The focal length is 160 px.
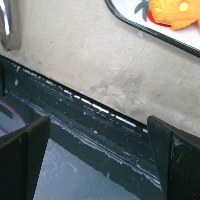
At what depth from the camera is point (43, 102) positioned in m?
0.282

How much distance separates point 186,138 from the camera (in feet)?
0.298

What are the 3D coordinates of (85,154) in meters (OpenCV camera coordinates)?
(-0.024, 0.089, 0.266)

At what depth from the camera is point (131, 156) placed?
224 mm

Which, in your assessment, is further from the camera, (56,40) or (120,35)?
(56,40)

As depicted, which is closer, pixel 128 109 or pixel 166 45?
pixel 166 45

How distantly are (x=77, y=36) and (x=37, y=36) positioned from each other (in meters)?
0.073

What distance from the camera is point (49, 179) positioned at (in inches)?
14.19

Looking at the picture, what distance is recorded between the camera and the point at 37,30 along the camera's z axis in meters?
0.238

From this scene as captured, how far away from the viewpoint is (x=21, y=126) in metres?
0.342

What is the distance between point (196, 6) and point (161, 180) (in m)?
0.133

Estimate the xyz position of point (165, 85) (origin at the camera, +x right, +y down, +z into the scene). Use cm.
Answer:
(6.9, -1.5, 17.4)

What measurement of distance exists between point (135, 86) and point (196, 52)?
2.86 inches

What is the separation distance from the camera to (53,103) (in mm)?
270

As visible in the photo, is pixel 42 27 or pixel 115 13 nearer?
pixel 115 13

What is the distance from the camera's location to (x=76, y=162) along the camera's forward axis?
11.28 inches

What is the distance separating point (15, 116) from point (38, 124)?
0.836 ft

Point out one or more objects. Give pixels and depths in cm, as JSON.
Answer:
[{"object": "black rail", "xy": [101, 129], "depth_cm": 23.6}, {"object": "orange fish toy", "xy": [185, 14], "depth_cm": 12.7}]
